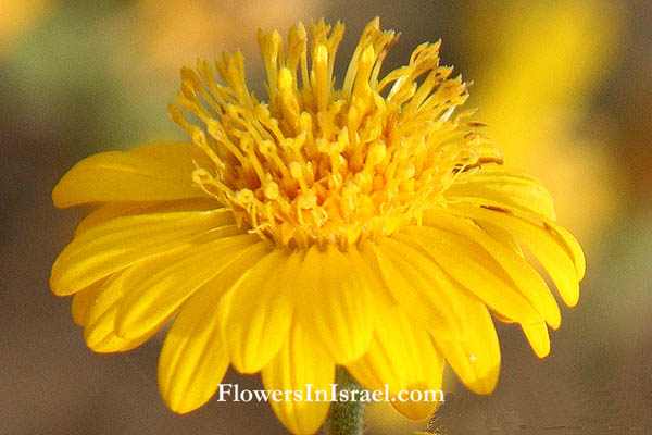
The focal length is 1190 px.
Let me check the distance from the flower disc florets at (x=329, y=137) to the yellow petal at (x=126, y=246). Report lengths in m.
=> 0.010 metres
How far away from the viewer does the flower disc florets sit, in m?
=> 0.054 metres
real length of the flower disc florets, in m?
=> 0.015 metres
